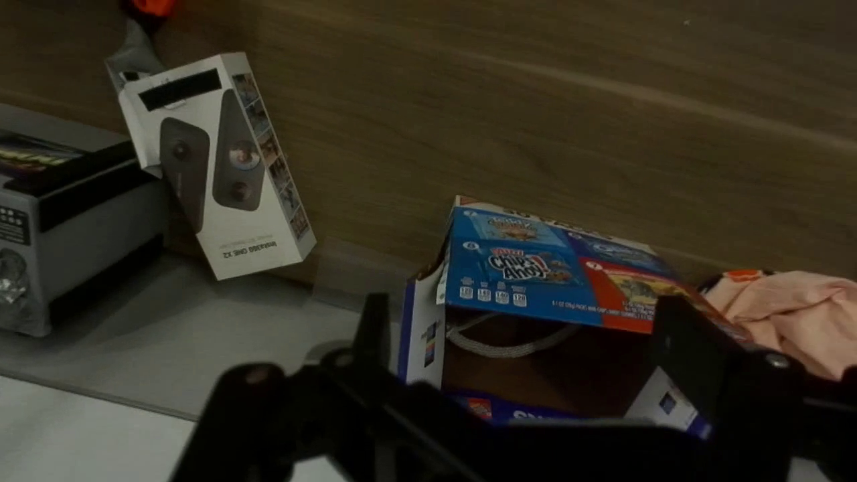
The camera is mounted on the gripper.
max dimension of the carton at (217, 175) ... 23.5 cm
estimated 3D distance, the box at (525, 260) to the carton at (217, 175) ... 34.8 cm
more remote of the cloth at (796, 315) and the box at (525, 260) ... The cloth
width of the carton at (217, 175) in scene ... 12.8 cm
